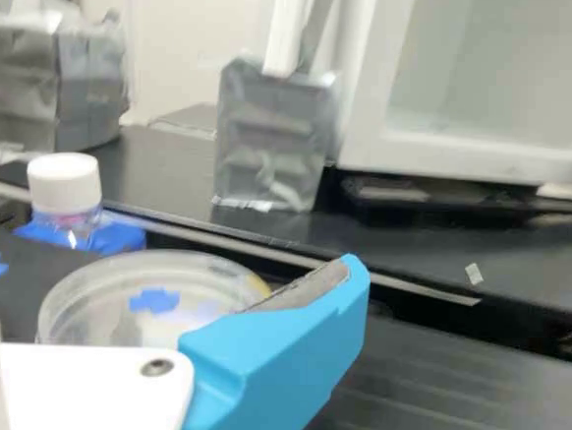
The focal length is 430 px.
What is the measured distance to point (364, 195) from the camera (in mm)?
354

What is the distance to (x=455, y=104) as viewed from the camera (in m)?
0.66

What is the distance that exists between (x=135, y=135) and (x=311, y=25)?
25.4cm

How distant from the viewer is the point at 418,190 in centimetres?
41.9

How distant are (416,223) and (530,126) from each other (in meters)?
0.27

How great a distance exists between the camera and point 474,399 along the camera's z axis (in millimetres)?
180

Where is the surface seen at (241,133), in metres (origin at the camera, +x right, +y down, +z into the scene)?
(-0.036, -0.067, 0.348)

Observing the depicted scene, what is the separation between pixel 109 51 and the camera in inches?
17.35

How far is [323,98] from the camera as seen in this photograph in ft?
1.11

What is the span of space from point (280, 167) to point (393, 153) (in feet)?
0.35

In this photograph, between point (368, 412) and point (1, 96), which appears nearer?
point (368, 412)

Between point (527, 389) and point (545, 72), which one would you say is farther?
point (545, 72)

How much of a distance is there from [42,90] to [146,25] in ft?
2.79

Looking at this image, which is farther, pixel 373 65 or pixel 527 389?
pixel 373 65

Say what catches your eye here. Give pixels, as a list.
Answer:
- dish (159, 315)

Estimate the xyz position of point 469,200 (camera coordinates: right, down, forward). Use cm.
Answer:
(17.3, -1.4, 40.3)

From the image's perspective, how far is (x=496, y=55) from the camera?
592 millimetres

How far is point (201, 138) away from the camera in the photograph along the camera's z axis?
58.0 centimetres
